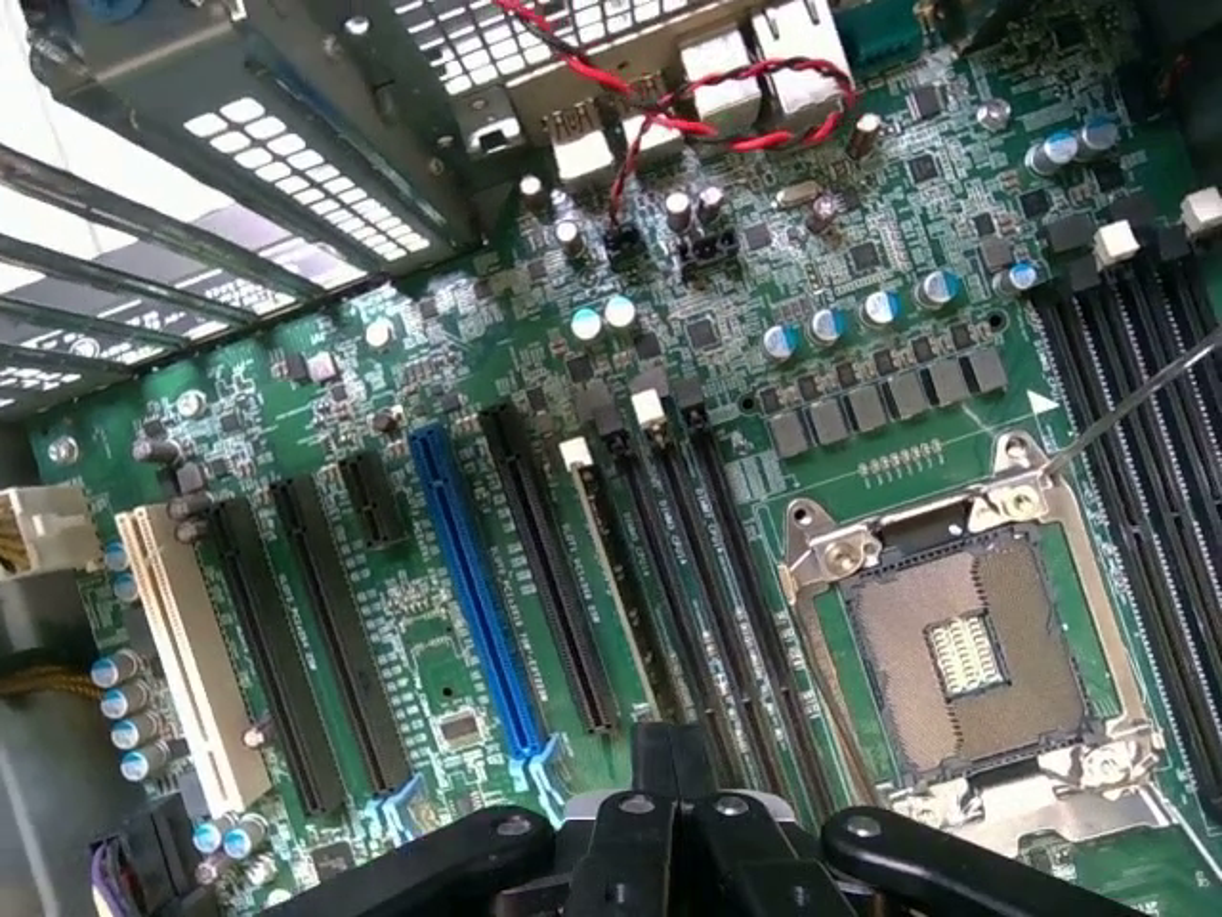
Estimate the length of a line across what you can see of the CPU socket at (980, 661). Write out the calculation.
Physical size ≈ 7.7 cm
Edges: (827, 713), (1115, 617)
Size in pixels = √((1115 − 827)² + (713 − 617)²) = 304 px
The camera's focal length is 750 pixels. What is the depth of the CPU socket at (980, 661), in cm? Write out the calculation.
Distance = focal length × physical size ÷ size in pixels = 750 × 7.7 ÷ 304 = 19.0 cm
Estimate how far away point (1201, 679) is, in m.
0.189
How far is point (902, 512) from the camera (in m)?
0.189
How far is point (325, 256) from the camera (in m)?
0.181
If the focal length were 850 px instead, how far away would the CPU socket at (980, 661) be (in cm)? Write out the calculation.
Distance = focal length × physical size ÷ size in pixels = 850 × 7.7 ÷ 304 = 21.5 cm
